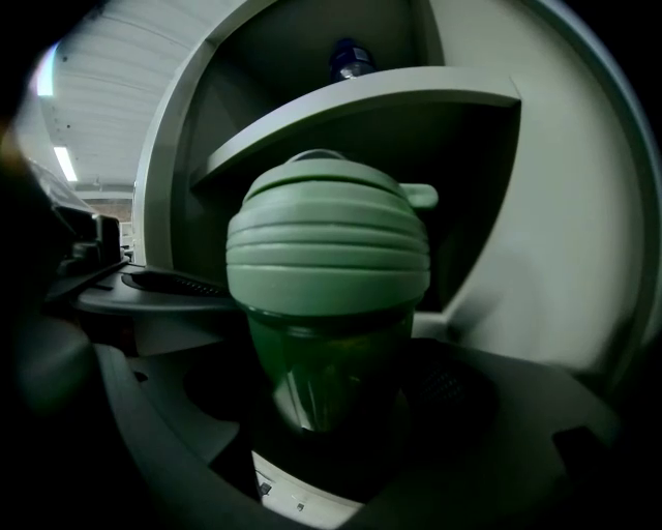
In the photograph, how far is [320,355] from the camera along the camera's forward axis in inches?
2.43

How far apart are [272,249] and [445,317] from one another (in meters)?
0.250

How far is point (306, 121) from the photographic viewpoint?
2.90 inches

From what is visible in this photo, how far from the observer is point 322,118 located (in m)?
0.072

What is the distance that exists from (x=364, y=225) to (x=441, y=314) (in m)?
0.238

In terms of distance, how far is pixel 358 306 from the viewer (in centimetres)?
6.1

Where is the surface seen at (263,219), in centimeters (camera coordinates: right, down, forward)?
(-2.9, -1.9, 6.3)

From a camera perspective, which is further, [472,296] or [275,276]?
[472,296]

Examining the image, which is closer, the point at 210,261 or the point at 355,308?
the point at 355,308

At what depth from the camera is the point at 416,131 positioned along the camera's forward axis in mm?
84

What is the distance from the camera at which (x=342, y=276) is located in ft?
0.193

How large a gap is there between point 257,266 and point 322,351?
46 mm

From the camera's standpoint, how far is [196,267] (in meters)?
0.133

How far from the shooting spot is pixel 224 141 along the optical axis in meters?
0.151

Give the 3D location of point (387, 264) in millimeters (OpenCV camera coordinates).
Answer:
(24, 0, 64)

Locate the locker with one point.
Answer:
(548, 248)

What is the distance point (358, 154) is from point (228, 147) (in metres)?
0.112

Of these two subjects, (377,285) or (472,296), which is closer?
(377,285)
